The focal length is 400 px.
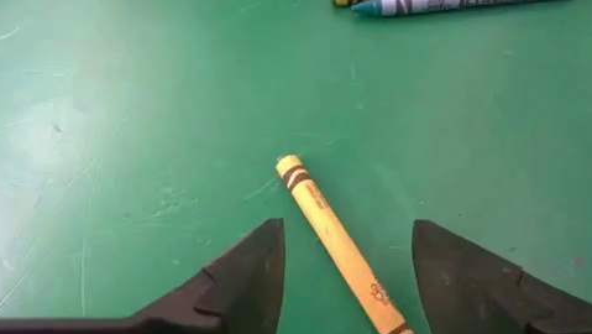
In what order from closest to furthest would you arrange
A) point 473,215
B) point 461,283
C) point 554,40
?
point 461,283
point 473,215
point 554,40

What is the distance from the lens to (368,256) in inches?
5.10

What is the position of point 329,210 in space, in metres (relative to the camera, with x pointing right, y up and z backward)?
(0.011, -0.015, -0.133)

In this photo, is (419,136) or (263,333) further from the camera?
(419,136)

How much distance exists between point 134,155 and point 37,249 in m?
0.048

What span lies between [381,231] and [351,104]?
0.051 metres

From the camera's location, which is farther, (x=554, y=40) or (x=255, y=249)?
(x=554, y=40)

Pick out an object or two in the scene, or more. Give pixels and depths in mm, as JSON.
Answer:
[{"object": "yellow crayon", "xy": [340, 264], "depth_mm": 125}]

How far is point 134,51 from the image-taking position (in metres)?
0.183

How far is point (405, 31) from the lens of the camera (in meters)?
0.164

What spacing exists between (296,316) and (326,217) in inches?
1.28

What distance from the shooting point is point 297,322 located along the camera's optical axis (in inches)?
4.92

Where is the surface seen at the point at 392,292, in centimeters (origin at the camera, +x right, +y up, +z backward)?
(3.0, -3.9, -12.4)

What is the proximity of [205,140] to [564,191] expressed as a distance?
0.129m

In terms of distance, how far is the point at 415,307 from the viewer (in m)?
0.121

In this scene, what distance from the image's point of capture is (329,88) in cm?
15.8

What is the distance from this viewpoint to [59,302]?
140 millimetres

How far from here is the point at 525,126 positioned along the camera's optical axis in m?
0.139
